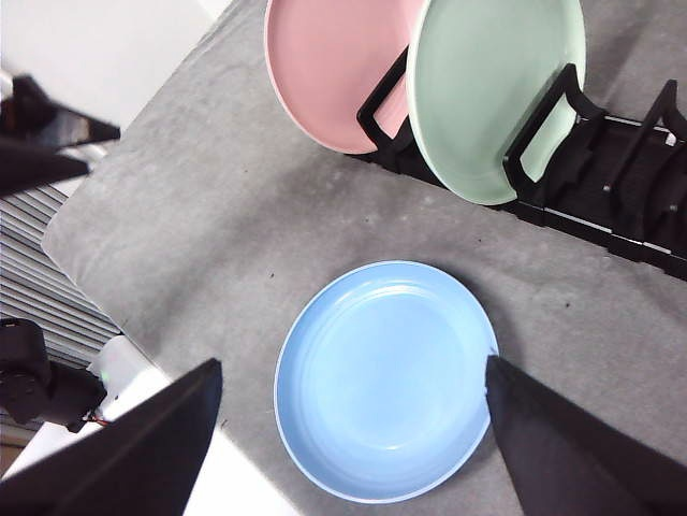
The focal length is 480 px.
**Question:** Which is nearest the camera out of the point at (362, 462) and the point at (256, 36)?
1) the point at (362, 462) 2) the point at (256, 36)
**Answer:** 1) the point at (362, 462)

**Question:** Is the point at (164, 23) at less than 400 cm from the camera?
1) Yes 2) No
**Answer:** 1) Yes

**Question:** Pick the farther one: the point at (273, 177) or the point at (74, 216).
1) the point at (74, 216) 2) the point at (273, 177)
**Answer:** 1) the point at (74, 216)

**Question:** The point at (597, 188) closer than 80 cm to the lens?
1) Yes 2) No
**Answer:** 1) Yes

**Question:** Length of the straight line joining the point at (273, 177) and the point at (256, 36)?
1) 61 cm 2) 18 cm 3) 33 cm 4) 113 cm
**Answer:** 3) 33 cm

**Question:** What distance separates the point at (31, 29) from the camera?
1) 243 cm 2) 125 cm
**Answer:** 2) 125 cm

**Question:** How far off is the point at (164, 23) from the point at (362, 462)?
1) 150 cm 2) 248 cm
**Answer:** 1) 150 cm

